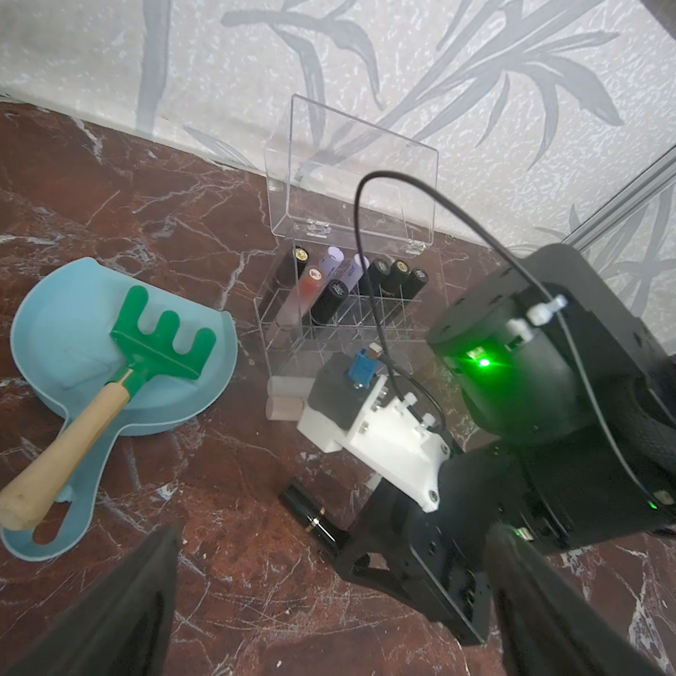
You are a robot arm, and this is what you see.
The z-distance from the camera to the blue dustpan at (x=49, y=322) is 27.9 centimeters.
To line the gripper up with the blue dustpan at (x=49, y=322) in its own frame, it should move 20.3 centimeters to the left and 3.4 centimeters down.
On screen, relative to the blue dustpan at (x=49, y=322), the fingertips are lower.
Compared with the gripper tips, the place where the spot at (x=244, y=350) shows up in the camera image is higher.
